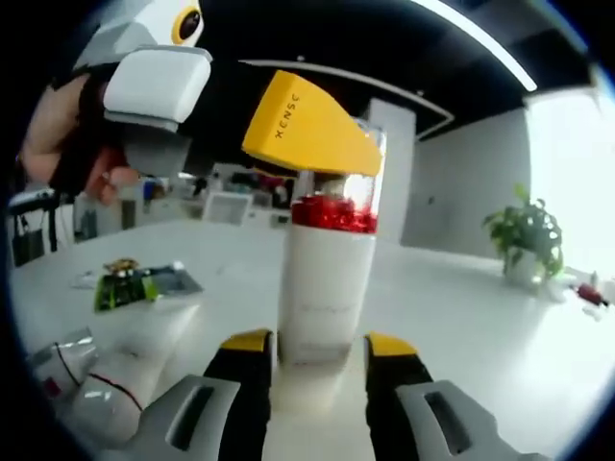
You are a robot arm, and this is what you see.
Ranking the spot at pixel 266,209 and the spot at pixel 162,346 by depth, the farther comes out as the spot at pixel 266,209.
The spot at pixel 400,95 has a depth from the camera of 2.274m.
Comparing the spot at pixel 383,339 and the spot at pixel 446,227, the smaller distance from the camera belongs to the spot at pixel 383,339.
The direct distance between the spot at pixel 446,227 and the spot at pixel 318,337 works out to 3.217m.
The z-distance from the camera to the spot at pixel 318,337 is 0.083m.
